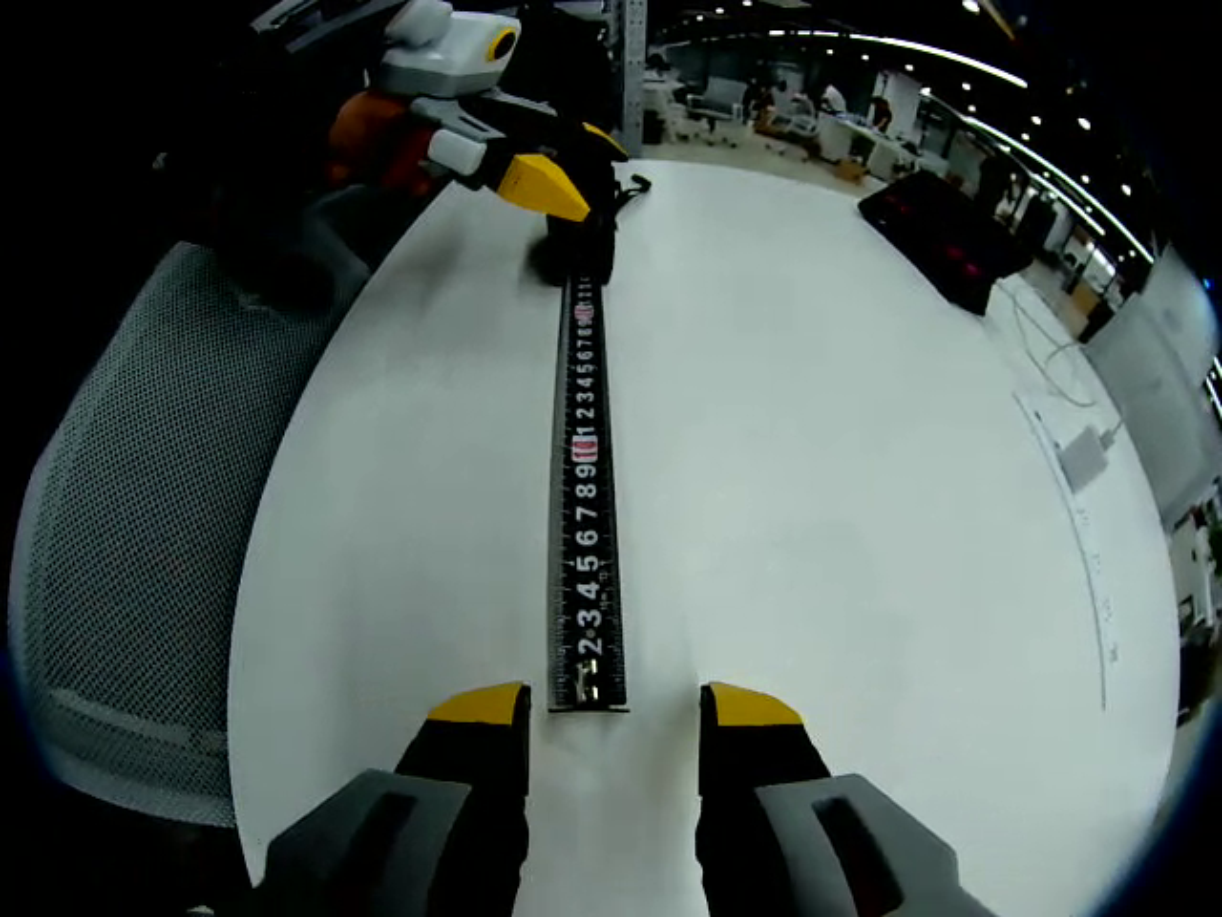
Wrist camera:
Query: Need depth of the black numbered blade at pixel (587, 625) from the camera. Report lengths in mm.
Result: 135 mm.
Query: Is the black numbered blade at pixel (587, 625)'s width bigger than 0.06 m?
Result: No.
